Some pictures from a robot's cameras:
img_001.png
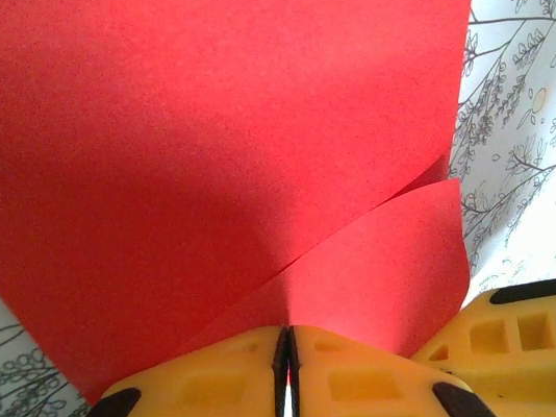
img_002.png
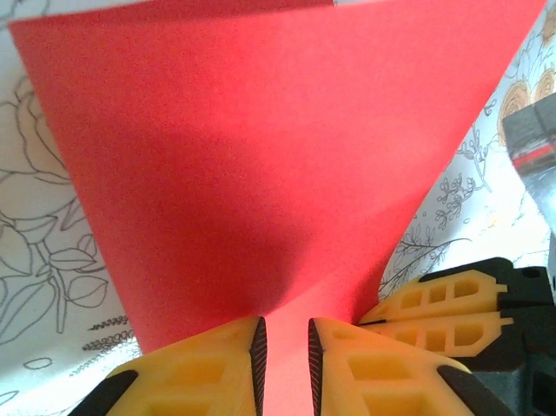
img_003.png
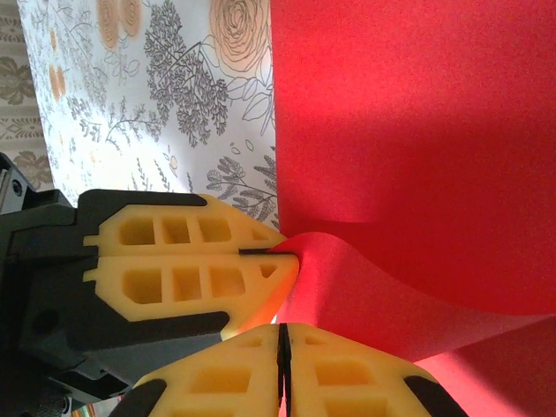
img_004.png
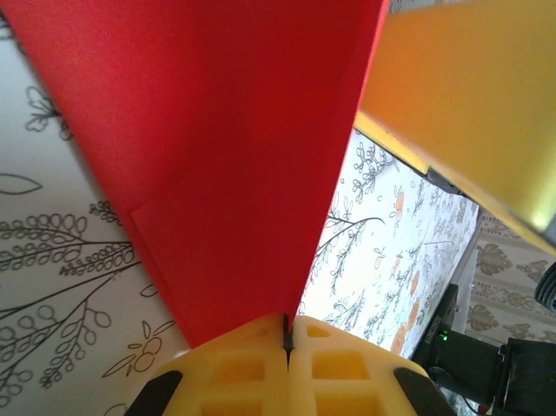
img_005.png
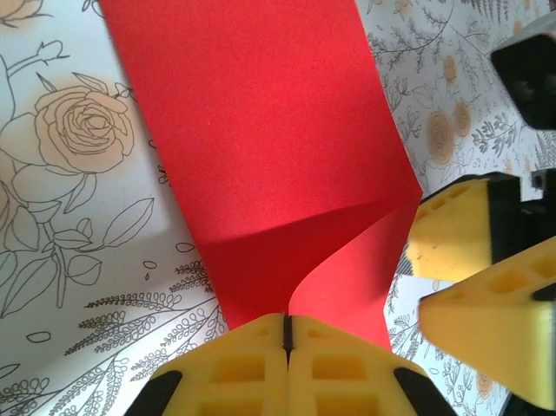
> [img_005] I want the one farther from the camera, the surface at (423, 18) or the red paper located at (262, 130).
That would be the surface at (423, 18).
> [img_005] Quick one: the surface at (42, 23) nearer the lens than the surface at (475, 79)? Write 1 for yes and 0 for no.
1
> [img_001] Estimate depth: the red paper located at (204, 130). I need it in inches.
The camera is 2.5 inches from the red paper located at (204, 130).
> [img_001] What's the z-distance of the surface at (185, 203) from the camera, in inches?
It's roughly 2.6 inches from the lens.
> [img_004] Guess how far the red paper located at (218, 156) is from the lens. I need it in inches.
3.2 inches.
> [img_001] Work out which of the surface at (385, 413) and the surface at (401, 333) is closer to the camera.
I'd say the surface at (385, 413).
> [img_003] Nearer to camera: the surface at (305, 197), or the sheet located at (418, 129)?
That would be the sheet located at (418, 129).
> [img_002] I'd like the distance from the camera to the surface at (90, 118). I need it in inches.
Maybe 2.8 inches.
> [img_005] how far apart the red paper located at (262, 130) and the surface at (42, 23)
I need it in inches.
About 2.9 inches.
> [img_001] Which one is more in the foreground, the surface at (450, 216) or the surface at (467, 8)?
The surface at (467, 8) is nearer the lens.
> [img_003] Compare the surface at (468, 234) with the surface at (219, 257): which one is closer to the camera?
The surface at (468, 234) sits closer.
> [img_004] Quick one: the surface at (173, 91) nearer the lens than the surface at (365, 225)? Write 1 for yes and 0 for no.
1
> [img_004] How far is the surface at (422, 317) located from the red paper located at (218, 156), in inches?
approx 12.8 inches
